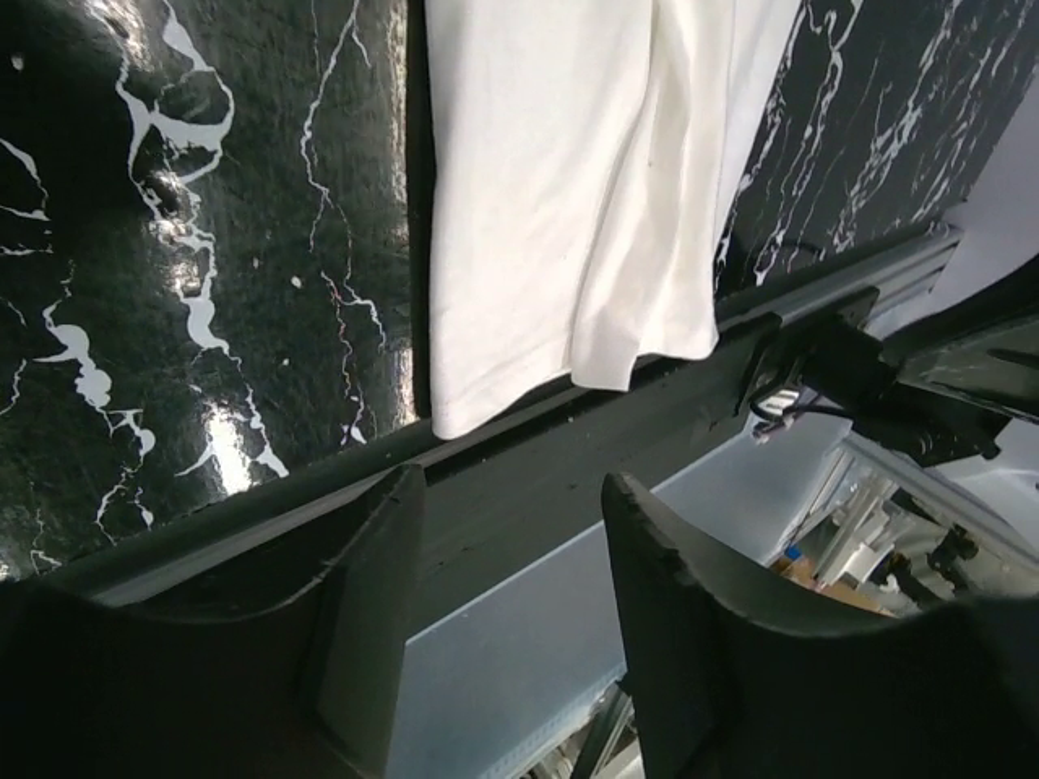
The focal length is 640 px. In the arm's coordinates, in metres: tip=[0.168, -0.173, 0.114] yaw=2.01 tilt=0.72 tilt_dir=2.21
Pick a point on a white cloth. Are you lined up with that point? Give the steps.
White cloth: pixel (596, 120)
Where the gripper would land, going straight down: (309, 289)
Error right in the picture ~ 0.119 m
Error up in the picture ~ 0.032 m
Picture right, in the arm's axes = (cos(yaw), sin(yaw)) = (cos(2.01), sin(2.01)) = (-0.425, 0.905)
Picture up, in the arm's axes = (-sin(yaw), cos(yaw)) = (-0.905, -0.425)
Move = error right * picture right + error up * picture up = 0.119 * (-0.425, 0.905) + 0.032 * (-0.905, -0.425) = (-0.080, 0.094) m
Goal = tip + move = (0.168, -0.173) + (-0.080, 0.094) = (0.088, -0.079) m
Length of the move = sqrt((-0.080)**2 + 0.094**2) = 0.123 m
Lined up (within 0.02 m)? 0.123 >= 0.02, so no
